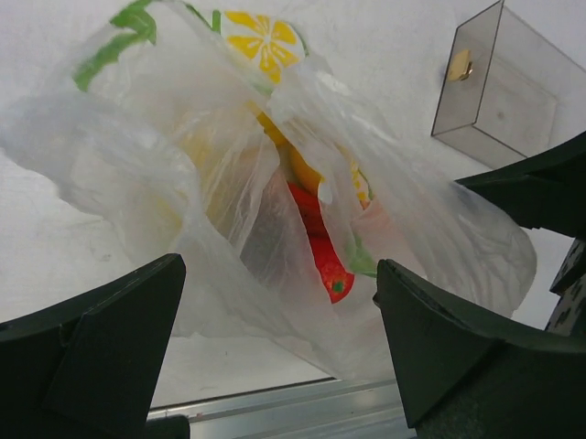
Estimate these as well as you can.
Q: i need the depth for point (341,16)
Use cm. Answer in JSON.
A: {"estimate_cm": 40.3}
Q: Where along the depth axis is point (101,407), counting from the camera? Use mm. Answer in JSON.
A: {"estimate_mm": 89}
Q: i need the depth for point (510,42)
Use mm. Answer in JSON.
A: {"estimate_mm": 473}
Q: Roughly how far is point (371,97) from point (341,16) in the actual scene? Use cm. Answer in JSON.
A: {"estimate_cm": 9.5}
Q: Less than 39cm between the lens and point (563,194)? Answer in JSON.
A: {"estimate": true}
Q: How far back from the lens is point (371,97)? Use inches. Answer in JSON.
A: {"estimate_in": 16.5}
